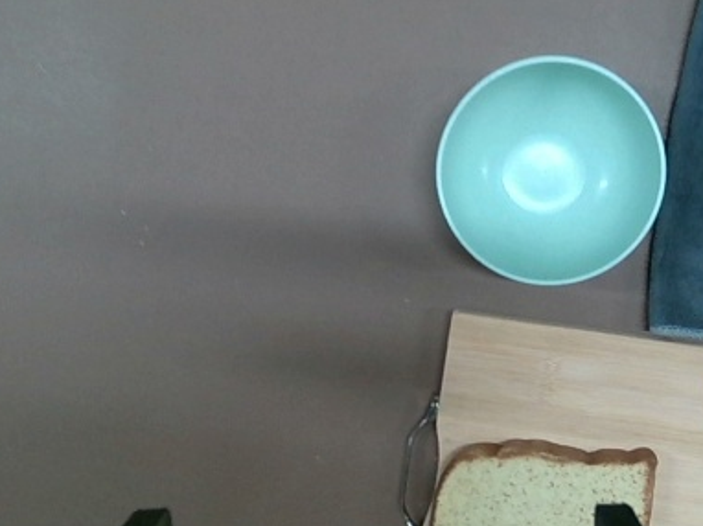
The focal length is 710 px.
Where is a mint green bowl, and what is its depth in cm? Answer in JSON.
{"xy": [549, 153], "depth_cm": 45.7}
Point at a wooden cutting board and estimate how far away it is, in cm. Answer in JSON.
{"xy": [586, 390], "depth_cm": 47.2}
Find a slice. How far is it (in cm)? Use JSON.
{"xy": [516, 503], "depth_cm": 47.0}
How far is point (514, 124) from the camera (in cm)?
45.1
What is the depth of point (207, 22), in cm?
47.8
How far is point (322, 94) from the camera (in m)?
0.477
